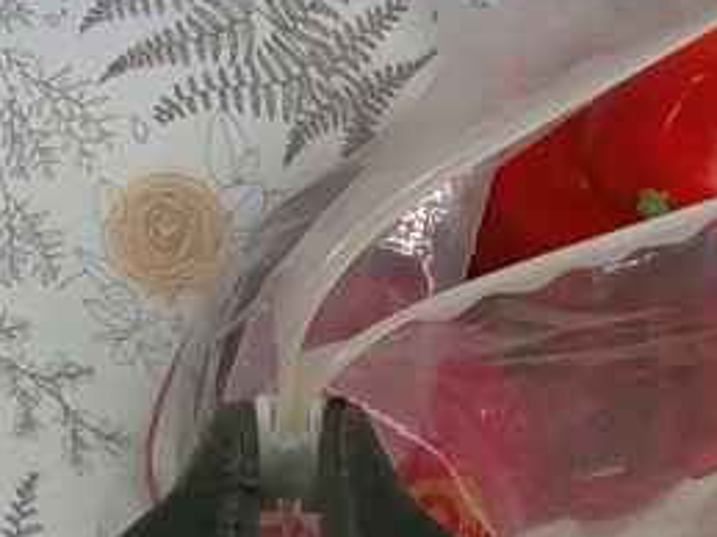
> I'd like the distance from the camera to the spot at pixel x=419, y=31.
35.4 centimeters
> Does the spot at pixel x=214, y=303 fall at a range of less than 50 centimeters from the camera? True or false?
True
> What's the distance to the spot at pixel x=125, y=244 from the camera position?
35.7 centimeters
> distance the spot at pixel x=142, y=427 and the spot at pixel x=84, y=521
3.7 centimeters
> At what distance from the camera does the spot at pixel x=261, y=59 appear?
35.5 centimeters
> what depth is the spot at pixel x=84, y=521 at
35.8 centimeters
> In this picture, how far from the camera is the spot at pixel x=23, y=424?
35.8 centimeters
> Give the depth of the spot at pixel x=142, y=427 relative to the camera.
35.8 centimeters
